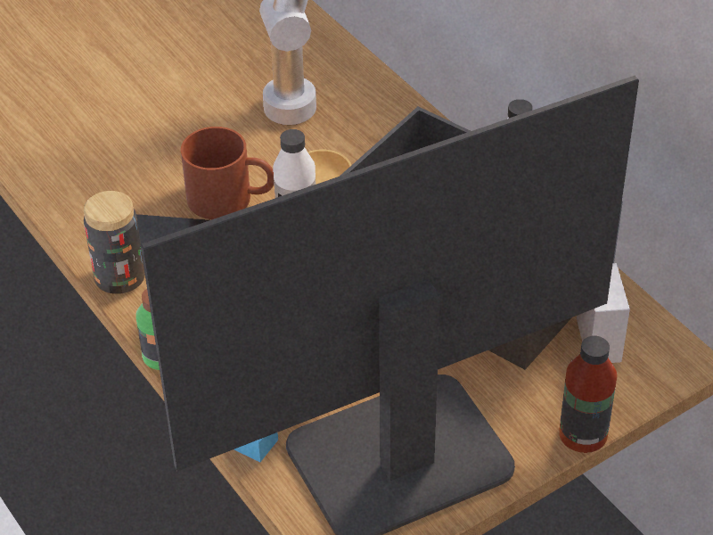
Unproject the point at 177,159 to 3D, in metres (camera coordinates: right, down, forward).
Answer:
(-0.240, -0.146, 2.154)

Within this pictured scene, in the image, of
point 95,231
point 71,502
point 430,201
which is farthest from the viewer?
point 71,502

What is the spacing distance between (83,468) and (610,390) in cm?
123.7

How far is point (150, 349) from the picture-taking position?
73.59 inches

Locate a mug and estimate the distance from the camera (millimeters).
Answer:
[223, 182], 2026 millimeters

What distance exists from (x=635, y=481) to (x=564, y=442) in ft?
2.562

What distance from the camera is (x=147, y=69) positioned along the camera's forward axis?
229.0 centimetres

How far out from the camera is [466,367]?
1.887 m

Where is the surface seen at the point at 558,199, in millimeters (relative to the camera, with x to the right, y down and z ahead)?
(203, -69, 1615)

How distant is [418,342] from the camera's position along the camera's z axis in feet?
5.313

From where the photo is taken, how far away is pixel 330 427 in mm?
1814

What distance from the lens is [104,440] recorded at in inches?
108.03

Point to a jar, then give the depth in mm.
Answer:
(113, 242), 1909 mm

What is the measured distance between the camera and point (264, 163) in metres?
2.037

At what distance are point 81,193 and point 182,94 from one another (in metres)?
0.234

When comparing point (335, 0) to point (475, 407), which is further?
point (335, 0)

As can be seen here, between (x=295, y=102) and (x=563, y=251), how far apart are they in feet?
2.043

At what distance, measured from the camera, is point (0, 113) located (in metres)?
2.226

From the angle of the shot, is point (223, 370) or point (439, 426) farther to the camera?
point (439, 426)
